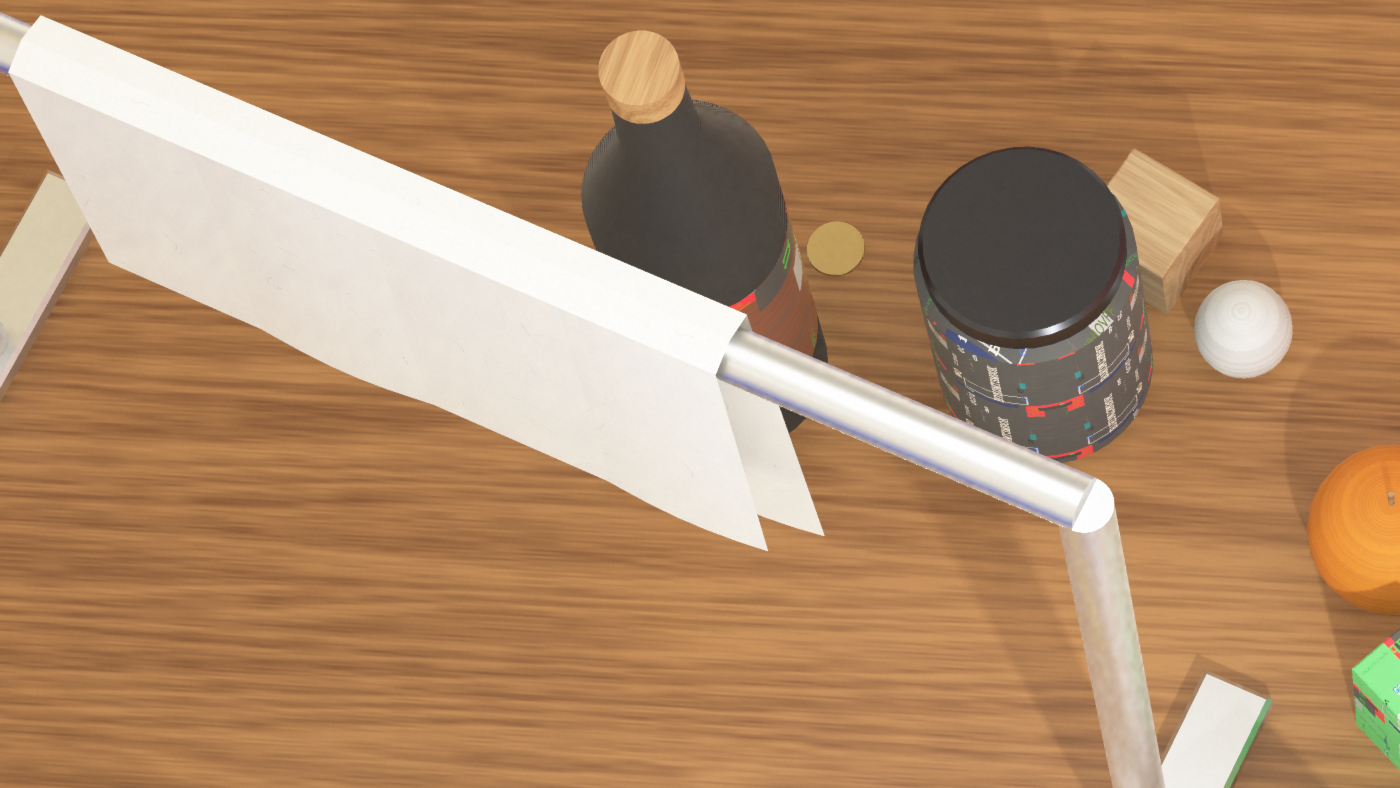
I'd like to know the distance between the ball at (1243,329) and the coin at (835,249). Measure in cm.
18 cm
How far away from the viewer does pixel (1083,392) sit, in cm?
239 cm
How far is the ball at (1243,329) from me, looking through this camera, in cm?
243 cm
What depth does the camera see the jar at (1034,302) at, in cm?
233 cm
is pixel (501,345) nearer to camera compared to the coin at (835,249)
yes
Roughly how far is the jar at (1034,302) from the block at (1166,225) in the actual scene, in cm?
13 cm
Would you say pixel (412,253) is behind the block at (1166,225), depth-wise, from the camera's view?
no
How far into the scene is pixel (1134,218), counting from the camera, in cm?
244 cm
